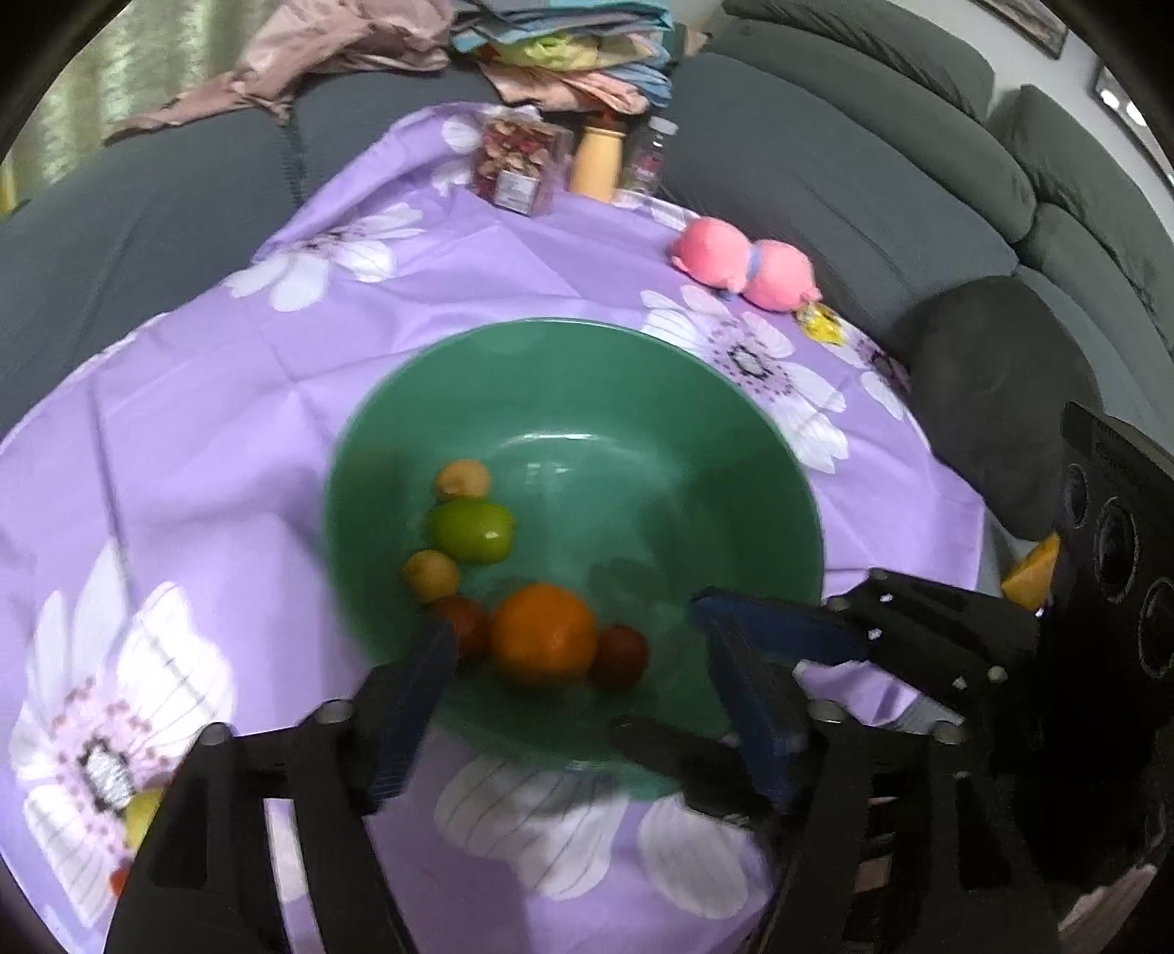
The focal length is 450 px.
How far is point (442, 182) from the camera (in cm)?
44.2
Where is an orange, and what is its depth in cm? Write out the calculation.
Pixel: (544, 641)
Endpoints: (491, 635), (598, 635)
Span in the image = 598 − 491 = 107 px
Physical span ≈ 4.4 cm
Depth = focal length × physical span / span in the image = 450 × 4.4 / 107 = 18.5 cm
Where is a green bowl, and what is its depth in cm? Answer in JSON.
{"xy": [646, 485], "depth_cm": 26.1}
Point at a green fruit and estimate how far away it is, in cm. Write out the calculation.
Pixel: (475, 531)
Endpoints: (428, 527), (513, 532)
Span in the image = √((513 − 428)² + (532 − 527)²) = 85 px
Physical span ≈ 4.1 cm
Depth = focal length × physical span / span in the image = 450 × 4.1 / 85 = 21.7 cm
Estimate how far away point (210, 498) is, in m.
0.20
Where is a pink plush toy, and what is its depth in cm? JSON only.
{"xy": [768, 273], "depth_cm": 43.5}
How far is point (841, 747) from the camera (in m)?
0.07
